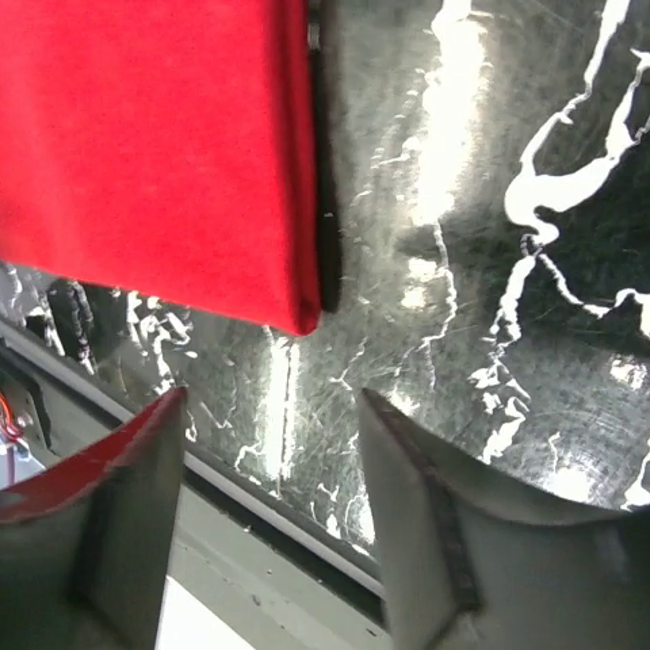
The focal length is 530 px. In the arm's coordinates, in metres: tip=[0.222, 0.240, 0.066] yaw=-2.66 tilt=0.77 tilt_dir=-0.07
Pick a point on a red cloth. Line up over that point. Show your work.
Red cloth: pixel (134, 141)
Going straight down, the gripper lands at: (374, 326)
Error right in the image ≈ -0.097 m
Error up in the image ≈ 0.056 m
Image right, in the arm's axes = (cos(yaw), sin(yaw)) = (cos(-2.66), sin(-2.66)) = (-0.886, -0.463)
Image up, in the arm's axes = (-sin(yaw), cos(yaw)) = (0.463, -0.886)
Move = error right * image right + error up * image up = -0.097 * (-0.886, -0.463) + 0.056 * (0.463, -0.886) = (0.112, -0.005) m
New position = tip + move = (0.222, 0.240) + (0.112, -0.005) = (0.334, 0.235) m
Distance to move = sqrt(0.112^2 + (-0.005)^2) = 0.112 m
Already lined up (within 0.02 m)? 0.112 >= 0.02, so no
